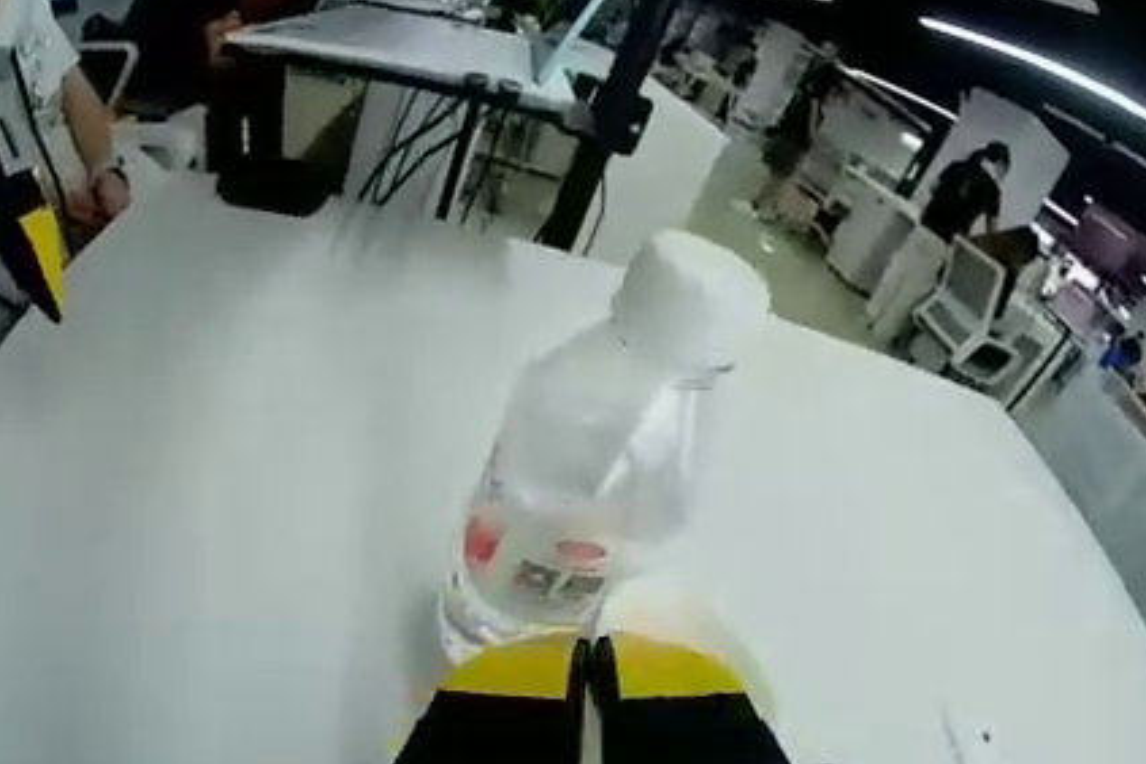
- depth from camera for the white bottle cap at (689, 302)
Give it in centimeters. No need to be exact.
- 12 centimeters
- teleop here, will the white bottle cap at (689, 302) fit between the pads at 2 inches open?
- yes
